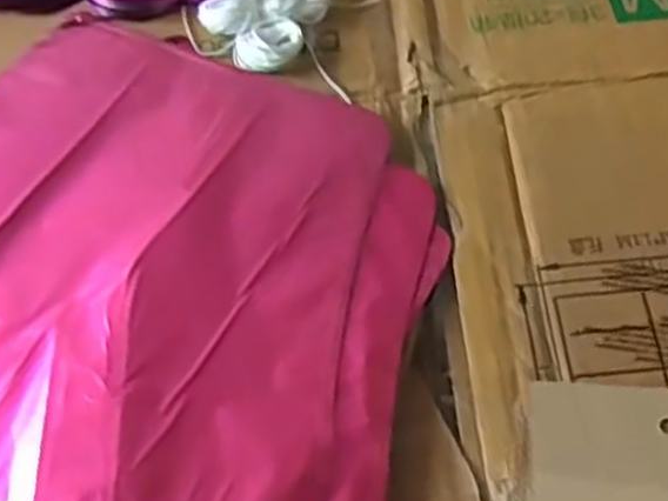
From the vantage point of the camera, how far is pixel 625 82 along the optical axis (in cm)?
35.0

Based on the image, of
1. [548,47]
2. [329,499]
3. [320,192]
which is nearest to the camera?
[329,499]

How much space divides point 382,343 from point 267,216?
67mm

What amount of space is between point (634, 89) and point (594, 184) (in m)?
0.053

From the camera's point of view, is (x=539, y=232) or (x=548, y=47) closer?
(x=539, y=232)

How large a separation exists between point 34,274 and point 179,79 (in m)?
0.105

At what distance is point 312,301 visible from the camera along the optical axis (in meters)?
0.301

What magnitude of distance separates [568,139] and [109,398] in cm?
20.0

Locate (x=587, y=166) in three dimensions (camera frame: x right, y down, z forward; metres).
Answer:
(0.100, -0.033, 0.328)

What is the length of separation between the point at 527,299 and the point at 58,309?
0.168 m

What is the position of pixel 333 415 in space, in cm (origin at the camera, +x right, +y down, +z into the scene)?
(0.0, 5.4, 27.8)

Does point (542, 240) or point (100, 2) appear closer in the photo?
point (542, 240)

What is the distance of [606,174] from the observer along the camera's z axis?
1.070 feet

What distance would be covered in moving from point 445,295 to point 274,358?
0.067m

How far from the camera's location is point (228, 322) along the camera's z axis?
29.8 centimetres

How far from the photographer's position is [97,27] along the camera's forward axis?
15.46 inches

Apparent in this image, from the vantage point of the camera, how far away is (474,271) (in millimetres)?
311

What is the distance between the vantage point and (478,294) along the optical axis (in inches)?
12.06

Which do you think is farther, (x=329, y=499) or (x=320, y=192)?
(x=320, y=192)

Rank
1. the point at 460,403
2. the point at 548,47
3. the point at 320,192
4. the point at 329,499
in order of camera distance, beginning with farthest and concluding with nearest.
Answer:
the point at 548,47
the point at 320,192
the point at 460,403
the point at 329,499

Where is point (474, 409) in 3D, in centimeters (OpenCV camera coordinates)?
(4.8, 5.5, 28.7)

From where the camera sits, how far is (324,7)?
387 millimetres

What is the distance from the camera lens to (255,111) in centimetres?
34.7
